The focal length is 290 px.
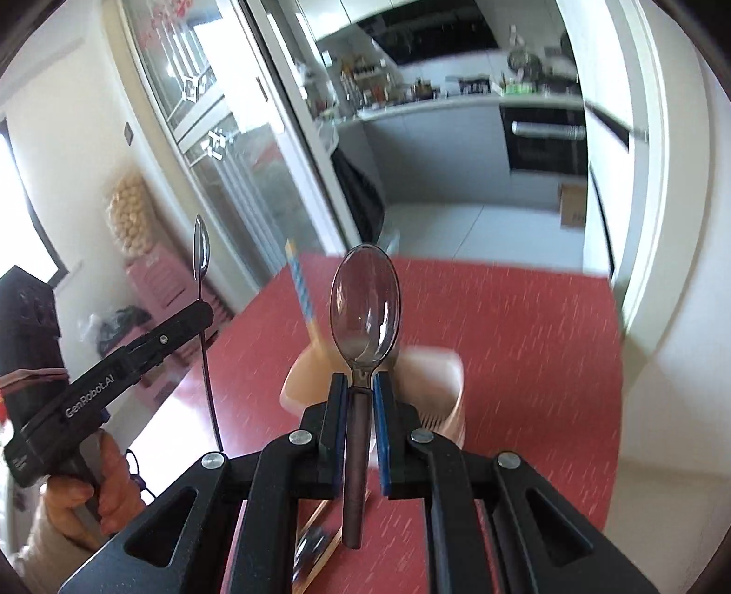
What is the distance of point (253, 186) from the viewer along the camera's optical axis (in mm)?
745

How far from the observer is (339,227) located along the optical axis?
65.7 cm

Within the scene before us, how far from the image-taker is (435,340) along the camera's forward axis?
0.40 metres

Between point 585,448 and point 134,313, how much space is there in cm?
168.9

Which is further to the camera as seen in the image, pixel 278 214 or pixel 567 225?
pixel 567 225

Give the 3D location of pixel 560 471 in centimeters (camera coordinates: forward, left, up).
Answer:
(20.0, -20.2, -17.4)

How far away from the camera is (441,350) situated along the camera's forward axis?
0.38 metres

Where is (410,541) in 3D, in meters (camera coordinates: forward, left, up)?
(0.202, -0.047, -0.238)

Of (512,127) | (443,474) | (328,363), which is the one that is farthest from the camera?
(512,127)

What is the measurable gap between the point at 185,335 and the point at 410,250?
5.044 ft

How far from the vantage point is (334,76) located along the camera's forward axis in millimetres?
1804

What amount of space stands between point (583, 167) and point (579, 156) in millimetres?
74

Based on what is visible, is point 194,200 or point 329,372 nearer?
point 329,372

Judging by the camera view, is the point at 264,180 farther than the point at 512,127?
No

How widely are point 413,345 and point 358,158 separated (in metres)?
1.84

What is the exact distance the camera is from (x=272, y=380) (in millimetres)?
432

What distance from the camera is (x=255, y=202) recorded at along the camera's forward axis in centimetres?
78.1

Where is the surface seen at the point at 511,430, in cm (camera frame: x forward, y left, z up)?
(26.0, -16.1, -14.4)

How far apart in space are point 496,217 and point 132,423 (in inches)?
102.03

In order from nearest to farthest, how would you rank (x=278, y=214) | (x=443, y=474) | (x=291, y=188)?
(x=443, y=474)
(x=291, y=188)
(x=278, y=214)

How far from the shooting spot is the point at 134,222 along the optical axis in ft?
3.42

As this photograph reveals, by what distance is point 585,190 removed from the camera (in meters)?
1.15

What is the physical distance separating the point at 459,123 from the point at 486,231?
687 millimetres
